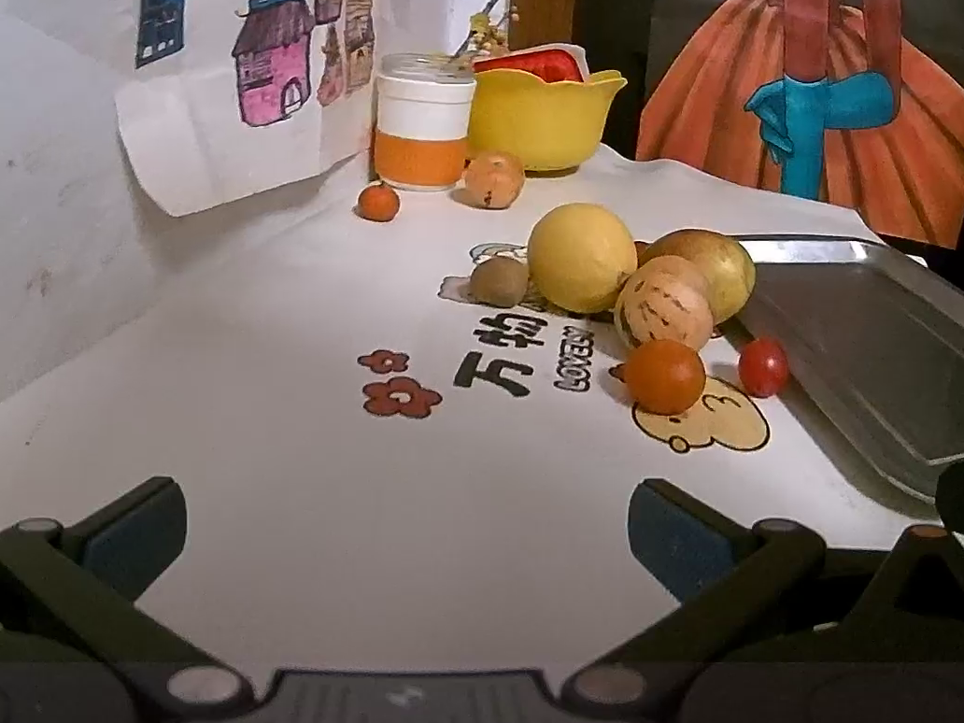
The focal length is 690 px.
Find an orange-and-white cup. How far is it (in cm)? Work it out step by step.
Position in the image: (424, 96)
Endpoints: (375, 120), (468, 125)
Size in the image = sqrt((468 - 375)^2 + (125 - 120)^2) = 93 px
Actual size ≈ 7.6 cm
Distance = focal length * actual size / size in the image = 690 * 7.6 / 93 = 56.4 cm
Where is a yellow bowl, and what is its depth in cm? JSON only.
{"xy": [528, 117], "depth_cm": 58.9}
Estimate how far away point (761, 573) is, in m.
0.077
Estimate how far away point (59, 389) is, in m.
0.240
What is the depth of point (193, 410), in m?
0.245
